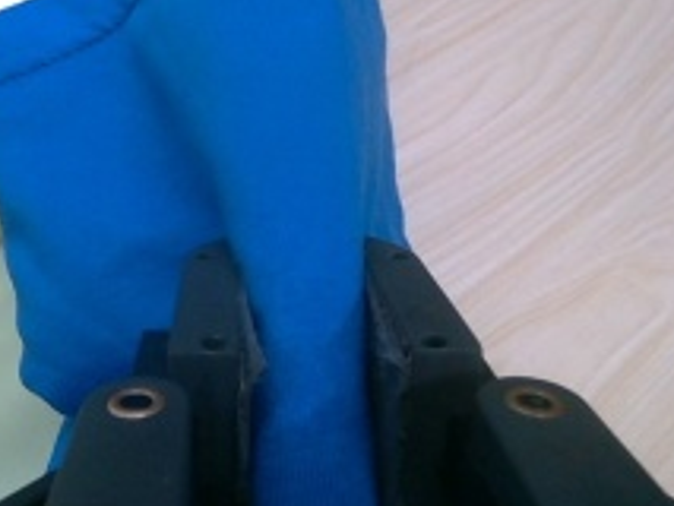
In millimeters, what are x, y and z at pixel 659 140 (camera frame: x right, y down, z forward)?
(170, -61, 397)

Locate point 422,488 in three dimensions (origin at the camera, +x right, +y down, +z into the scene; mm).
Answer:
(10, 27, 82)

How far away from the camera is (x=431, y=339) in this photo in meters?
0.081

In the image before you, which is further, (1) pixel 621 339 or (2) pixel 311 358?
(1) pixel 621 339

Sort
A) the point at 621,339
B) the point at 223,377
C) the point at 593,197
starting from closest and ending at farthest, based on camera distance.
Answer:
the point at 223,377
the point at 621,339
the point at 593,197

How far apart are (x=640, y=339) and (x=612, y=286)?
0.027 m

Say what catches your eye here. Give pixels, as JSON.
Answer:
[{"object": "cloth", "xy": [207, 140]}]

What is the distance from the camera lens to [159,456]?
0.061 metres

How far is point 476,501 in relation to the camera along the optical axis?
75 mm

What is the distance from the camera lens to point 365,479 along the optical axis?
3.45 inches

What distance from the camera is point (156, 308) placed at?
12.4 cm

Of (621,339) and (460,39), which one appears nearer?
(621,339)

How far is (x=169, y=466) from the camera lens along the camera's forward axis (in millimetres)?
60

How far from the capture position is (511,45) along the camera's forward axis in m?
0.412

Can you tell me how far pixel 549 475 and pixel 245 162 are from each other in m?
0.053

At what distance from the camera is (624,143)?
0.391m

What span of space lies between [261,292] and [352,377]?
1.6 centimetres
